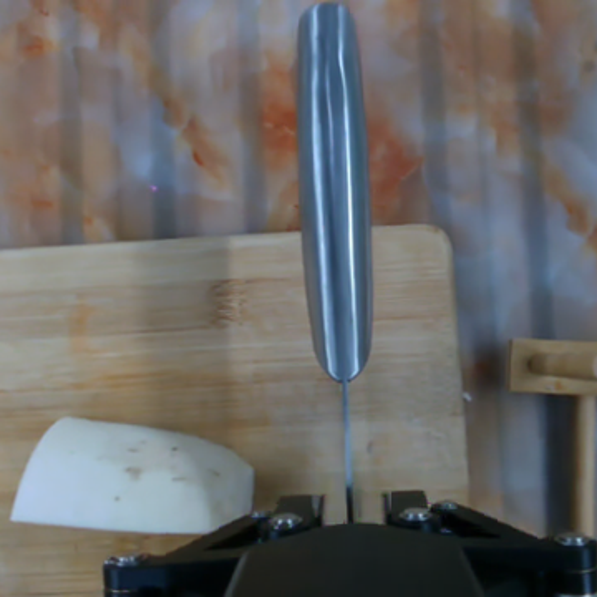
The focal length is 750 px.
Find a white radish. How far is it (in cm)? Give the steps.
Pixel: (116, 478)
Edge pixels: (26, 468), (251, 489)
Apparent size = sqrt((251 - 26)^2 + (489 - 468)^2) = 226 px
Real size: about 8.1 cm
Distance = focal length * real size / apparent size = 750 * 8.1 / 226 = 26.9 cm
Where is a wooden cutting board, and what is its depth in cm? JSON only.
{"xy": [136, 332], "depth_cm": 30.6}
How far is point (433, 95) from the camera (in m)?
0.329
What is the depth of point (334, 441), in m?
0.299
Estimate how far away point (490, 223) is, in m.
0.323
